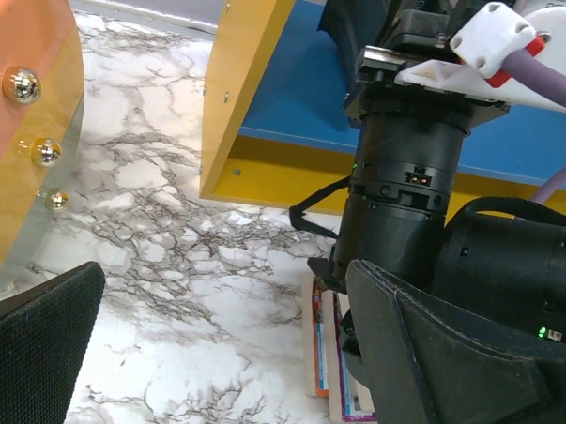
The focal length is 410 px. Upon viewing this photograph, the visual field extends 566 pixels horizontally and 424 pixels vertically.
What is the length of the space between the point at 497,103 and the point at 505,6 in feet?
0.26

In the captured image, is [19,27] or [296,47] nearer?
[19,27]

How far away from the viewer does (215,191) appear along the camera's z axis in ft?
1.57

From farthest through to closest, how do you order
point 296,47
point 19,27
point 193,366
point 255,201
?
point 255,201 > point 296,47 > point 193,366 > point 19,27

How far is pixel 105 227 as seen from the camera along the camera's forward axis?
1.396 ft

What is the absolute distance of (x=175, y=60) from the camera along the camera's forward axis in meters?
0.56

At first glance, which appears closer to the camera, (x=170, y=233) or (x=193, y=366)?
(x=193, y=366)

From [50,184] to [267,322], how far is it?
0.26 m

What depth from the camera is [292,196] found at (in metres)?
0.52

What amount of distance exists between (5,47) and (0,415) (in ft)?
0.73

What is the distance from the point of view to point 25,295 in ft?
0.33

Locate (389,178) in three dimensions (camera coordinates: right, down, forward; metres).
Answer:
(0.057, -0.018, 0.226)

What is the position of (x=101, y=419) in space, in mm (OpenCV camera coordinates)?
(-164, 189, 348)

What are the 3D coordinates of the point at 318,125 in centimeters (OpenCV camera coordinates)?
(3.4, -8.4, 40.2)

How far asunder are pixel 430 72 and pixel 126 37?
19.15 inches

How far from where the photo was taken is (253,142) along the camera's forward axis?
532 millimetres

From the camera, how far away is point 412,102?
0.737 feet

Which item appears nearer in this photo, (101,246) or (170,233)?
(101,246)

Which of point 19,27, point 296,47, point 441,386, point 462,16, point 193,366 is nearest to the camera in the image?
point 441,386

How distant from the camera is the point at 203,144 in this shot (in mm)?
504

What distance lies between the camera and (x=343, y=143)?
1.323 ft

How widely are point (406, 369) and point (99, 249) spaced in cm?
38.3

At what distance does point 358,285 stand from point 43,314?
0.10 metres
